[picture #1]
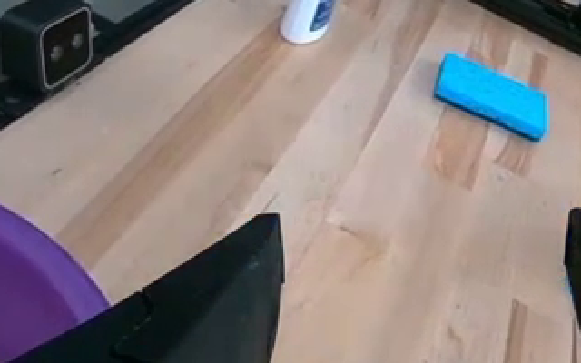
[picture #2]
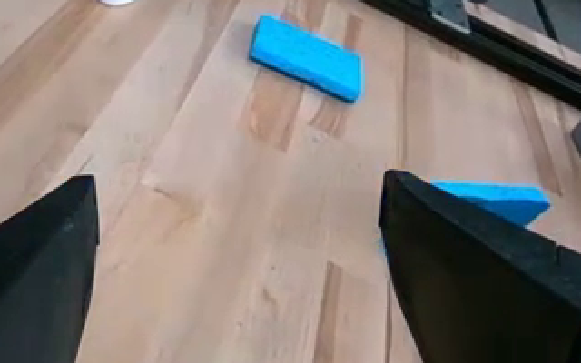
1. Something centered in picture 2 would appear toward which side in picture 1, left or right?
Right
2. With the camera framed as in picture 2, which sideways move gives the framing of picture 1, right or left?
Left
